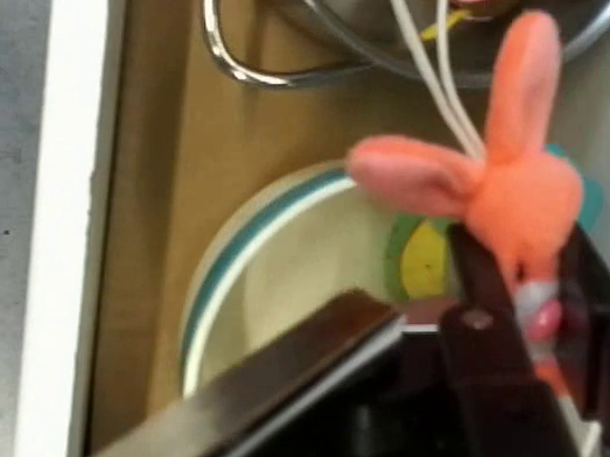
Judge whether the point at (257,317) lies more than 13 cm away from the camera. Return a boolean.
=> true
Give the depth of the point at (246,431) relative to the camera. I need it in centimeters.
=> 10.0 cm
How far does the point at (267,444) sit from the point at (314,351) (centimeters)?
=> 1.8 cm
